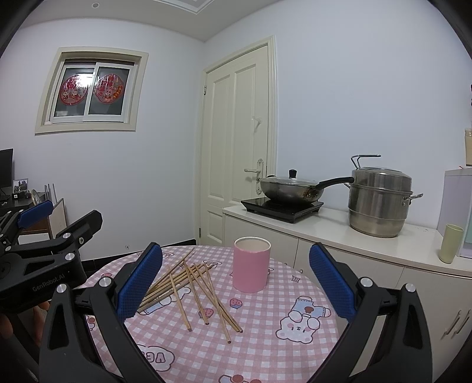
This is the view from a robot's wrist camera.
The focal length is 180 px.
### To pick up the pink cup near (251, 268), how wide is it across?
7.7 cm

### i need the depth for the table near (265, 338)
22.6 cm

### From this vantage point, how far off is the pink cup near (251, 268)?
34.9 cm

